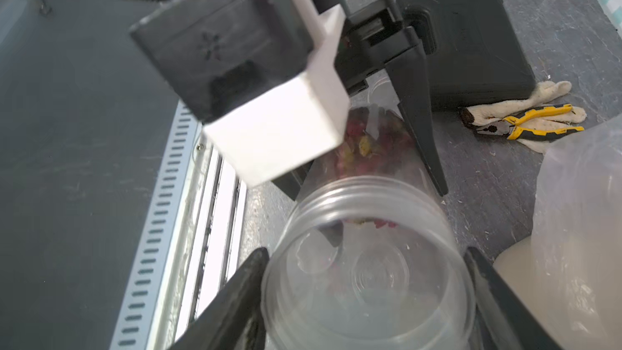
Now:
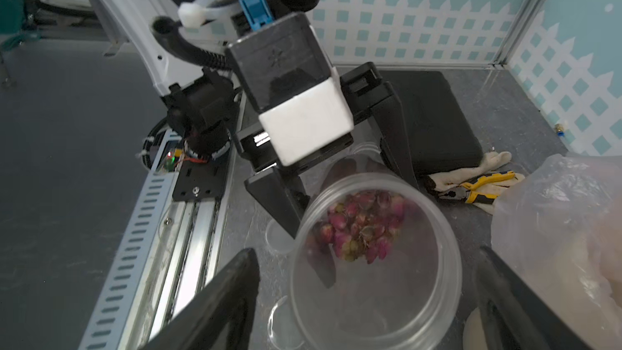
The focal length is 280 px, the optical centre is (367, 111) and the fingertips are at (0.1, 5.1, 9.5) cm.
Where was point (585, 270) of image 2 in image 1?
out of view
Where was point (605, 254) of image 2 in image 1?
out of view
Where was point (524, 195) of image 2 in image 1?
[592, 149]
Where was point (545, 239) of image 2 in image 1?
[617, 212]
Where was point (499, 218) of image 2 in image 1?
[549, 167]
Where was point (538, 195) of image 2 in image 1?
[614, 151]
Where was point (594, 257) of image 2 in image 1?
out of view
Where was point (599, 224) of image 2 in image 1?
out of view
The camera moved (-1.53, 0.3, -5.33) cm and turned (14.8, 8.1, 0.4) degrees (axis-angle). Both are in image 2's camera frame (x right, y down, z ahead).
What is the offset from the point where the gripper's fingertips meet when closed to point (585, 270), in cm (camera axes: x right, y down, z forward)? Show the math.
Match in image 1: out of view, so can't triangulate
Depth by eye ~ 18.0 cm
Right of the camera ~ 14.0 cm
Down from the camera ~ 9.5 cm
From the fingertips = (right, down, depth) - fingertips = (14.0, 9.5, 18.0) - (0.1, 5.1, 9.5) = (13.9, 4.4, 8.5) cm
Between the fingers? no
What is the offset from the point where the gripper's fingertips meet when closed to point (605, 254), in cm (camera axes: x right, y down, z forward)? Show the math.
Match in image 1: out of view, so can't triangulate
Depth by eye ~ 19.6 cm
Right of the camera ~ 16.7 cm
Down from the camera ~ 9.3 cm
From the fingertips = (right, down, depth) - fingertips = (16.7, 9.3, 19.6) - (0.1, 5.1, 9.5) = (16.6, 4.2, 10.1) cm
Between the fingers? no
